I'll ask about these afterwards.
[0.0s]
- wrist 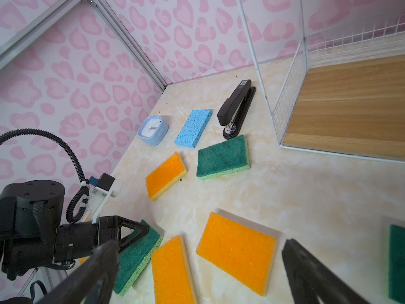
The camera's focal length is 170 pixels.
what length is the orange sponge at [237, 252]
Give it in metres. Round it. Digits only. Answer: 0.11
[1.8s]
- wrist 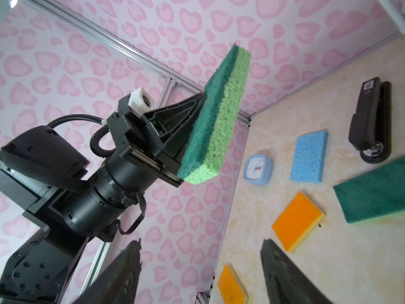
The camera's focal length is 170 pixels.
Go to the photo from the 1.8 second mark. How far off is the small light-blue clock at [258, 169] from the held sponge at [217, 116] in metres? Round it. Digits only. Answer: 0.45
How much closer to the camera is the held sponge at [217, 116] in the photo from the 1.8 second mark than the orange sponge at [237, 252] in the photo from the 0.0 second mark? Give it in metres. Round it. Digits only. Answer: 0.12
